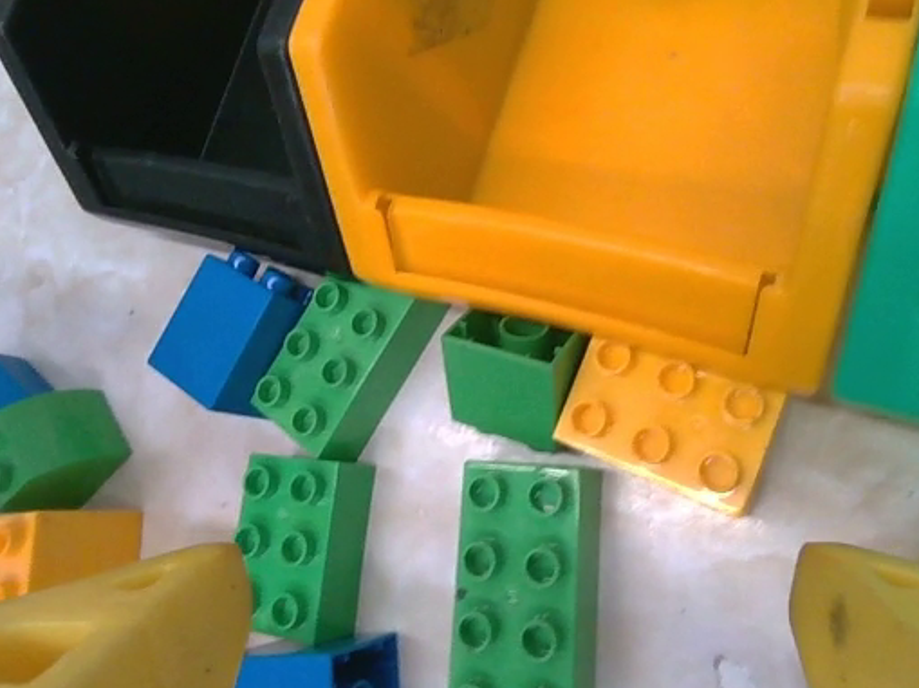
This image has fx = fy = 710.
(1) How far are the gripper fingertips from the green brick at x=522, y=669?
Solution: 0.084 metres
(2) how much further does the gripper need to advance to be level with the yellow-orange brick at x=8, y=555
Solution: 0.085 metres
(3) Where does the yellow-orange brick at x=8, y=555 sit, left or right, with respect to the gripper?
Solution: Left
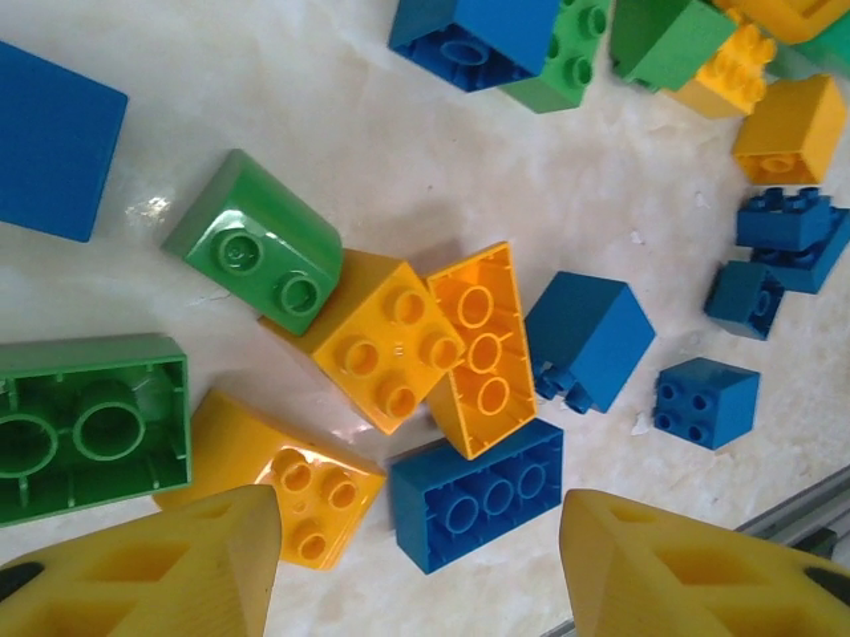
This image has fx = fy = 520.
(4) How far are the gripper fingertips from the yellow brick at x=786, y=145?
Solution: 0.257 metres
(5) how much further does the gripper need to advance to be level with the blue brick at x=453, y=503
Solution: 0.056 metres
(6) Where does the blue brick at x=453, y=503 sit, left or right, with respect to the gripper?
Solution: Right
